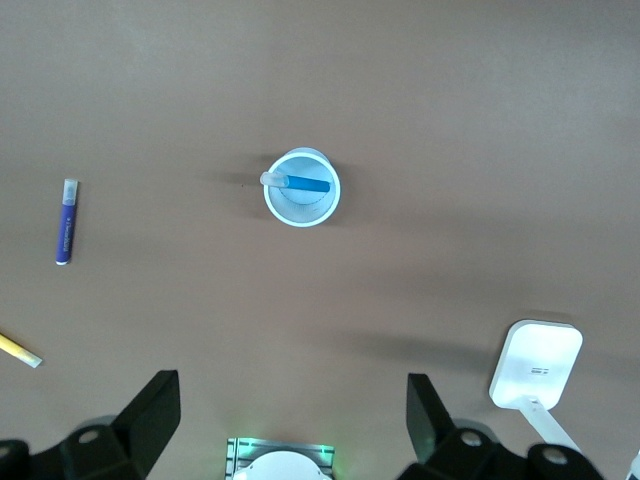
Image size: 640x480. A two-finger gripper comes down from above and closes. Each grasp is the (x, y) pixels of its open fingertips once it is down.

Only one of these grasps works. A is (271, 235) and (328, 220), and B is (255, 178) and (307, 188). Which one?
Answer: B

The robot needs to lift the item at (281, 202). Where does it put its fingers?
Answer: [[284, 144], [294, 196]]

